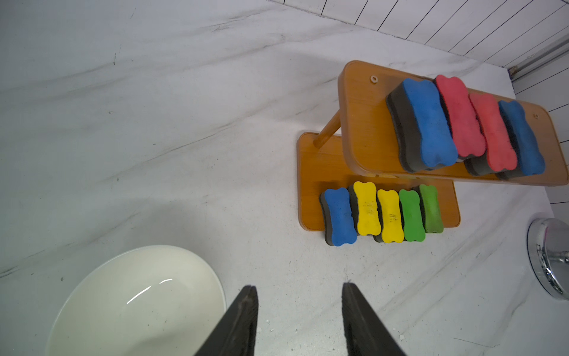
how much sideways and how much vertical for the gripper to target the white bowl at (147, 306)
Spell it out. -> Left fifteen centimetres and down twelve centimetres
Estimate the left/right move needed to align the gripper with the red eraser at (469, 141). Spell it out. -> Right fourteen centimetres
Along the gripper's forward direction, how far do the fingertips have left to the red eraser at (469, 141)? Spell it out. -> Ten centimetres
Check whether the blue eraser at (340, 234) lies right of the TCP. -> Yes
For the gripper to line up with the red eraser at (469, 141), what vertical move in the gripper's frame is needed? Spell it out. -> Up four centimetres
